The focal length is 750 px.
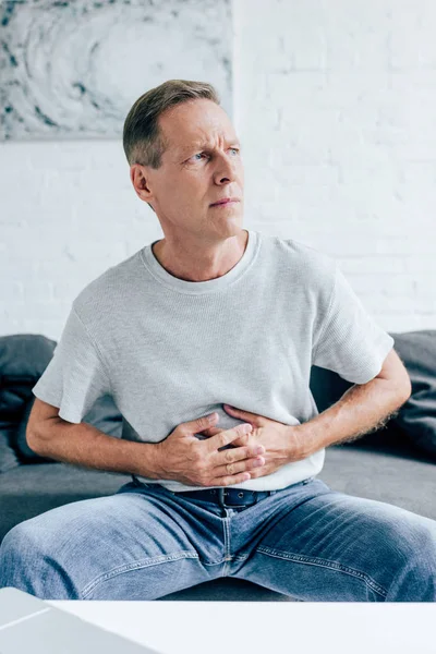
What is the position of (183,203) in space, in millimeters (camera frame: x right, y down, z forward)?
(-67, -242, 1474)

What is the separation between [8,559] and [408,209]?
6.00 ft

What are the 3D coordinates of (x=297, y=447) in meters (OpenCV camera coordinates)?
(0.15, 0.23, 1.41)

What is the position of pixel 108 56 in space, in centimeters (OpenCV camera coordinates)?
(-37, -92, 254)

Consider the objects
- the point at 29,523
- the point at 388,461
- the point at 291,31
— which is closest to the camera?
the point at 29,523

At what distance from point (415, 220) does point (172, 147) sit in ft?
4.32

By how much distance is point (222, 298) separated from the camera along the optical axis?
57.6 inches

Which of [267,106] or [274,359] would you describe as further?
[267,106]

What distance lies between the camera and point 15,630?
665 millimetres

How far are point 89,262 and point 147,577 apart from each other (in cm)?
152

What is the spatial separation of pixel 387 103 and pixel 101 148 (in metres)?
0.98

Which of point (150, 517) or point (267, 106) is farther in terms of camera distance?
point (267, 106)

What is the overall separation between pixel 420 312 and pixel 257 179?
0.72m

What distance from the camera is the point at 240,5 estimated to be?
252cm

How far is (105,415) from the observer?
2145 millimetres

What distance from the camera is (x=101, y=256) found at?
262cm

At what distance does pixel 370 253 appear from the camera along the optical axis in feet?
8.41

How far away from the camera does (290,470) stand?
144 cm

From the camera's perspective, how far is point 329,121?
99.7 inches

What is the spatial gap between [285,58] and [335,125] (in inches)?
11.1

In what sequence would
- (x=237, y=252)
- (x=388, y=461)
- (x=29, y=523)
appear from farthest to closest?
(x=388, y=461) > (x=237, y=252) > (x=29, y=523)

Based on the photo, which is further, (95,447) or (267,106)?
(267,106)

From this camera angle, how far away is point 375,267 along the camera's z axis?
8.43ft
